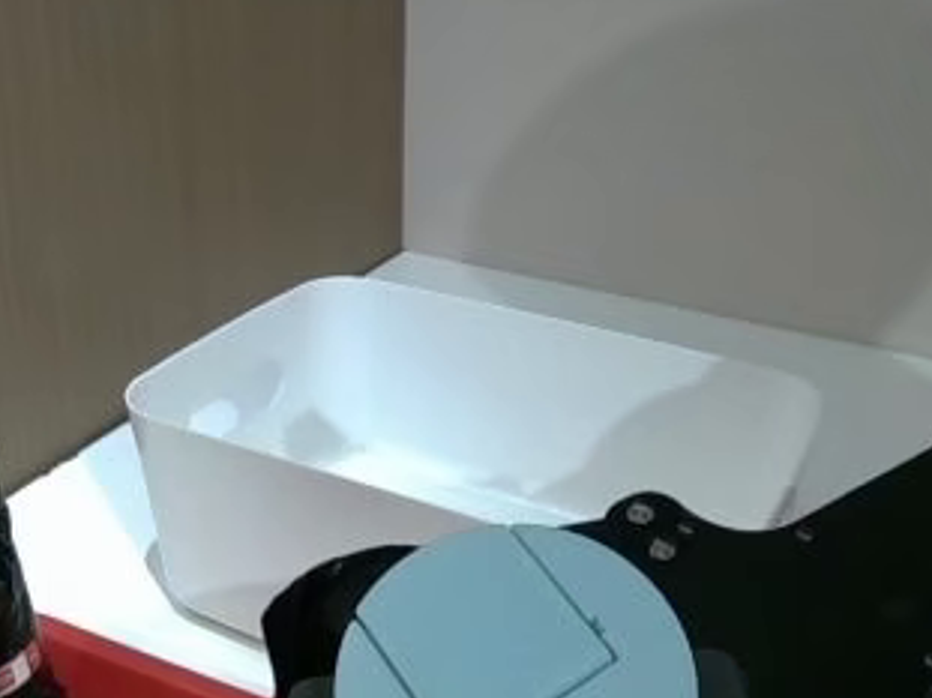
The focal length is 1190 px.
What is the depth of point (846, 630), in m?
0.228
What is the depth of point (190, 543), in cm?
55.6
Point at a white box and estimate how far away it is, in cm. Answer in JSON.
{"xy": [358, 414], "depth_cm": 70.9}
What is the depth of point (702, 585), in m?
0.236
